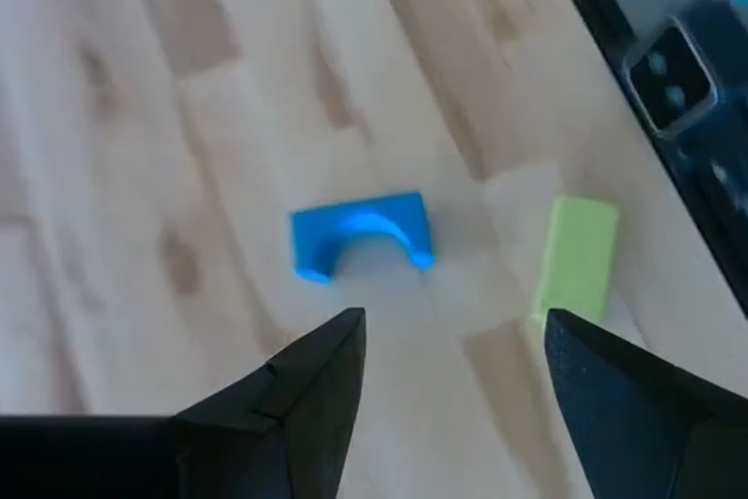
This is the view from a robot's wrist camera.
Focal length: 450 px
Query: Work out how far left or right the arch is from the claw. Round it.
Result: left 4 cm
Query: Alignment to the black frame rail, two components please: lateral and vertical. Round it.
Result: right 13 cm, then up 1 cm
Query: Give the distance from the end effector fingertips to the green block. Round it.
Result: approximately 12 cm
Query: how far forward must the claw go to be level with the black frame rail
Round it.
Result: approximately 13 cm
